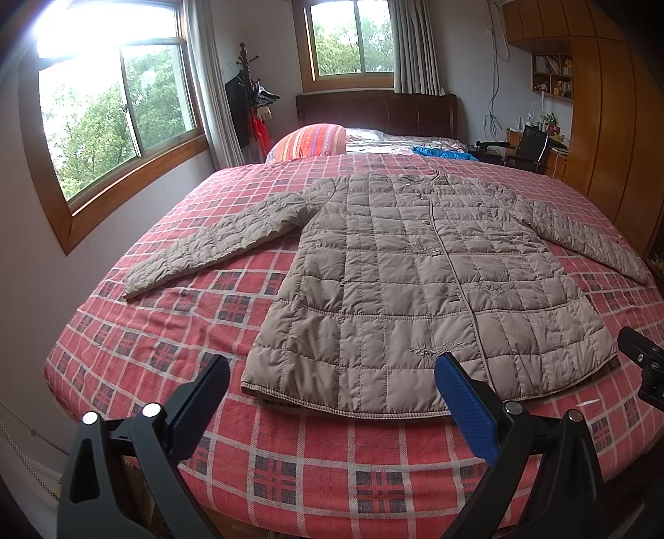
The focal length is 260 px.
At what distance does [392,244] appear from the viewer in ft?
1.340

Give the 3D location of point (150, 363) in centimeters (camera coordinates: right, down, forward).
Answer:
(-26.8, 12.0, 29.5)

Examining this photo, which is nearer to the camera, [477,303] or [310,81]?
[477,303]

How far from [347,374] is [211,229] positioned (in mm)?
458

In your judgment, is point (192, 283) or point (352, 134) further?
point (352, 134)

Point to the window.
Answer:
[103, 95]

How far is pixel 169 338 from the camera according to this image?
33.0cm

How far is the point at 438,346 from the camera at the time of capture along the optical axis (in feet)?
0.871

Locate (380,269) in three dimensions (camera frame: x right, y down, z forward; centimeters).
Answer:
(7.1, -1.9, 36.6)

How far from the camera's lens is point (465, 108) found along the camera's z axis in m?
2.063

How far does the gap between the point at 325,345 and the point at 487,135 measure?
3.157 metres

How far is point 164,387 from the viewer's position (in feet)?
0.877

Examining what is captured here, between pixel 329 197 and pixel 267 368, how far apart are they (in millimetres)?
433

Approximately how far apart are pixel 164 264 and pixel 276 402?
390mm

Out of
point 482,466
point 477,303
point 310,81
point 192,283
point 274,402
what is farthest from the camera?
point 310,81

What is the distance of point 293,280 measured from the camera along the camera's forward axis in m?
0.351

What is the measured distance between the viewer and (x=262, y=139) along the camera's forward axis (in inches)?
82.58

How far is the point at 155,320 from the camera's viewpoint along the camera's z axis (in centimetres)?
35.9
